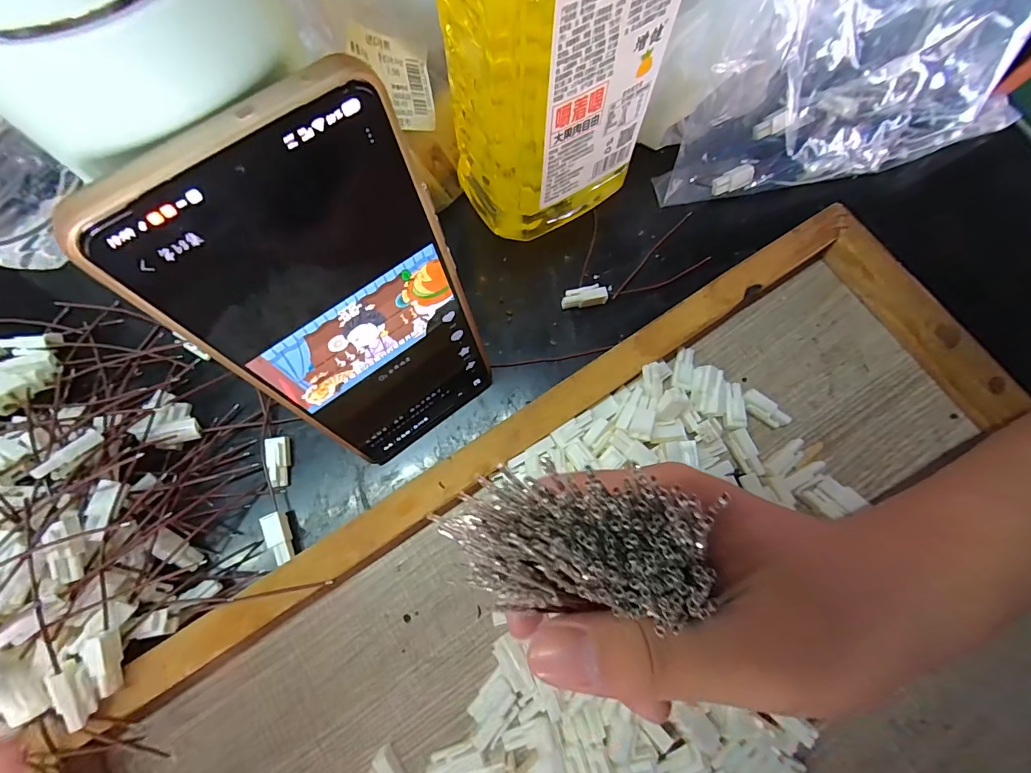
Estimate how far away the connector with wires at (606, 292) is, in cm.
27.0
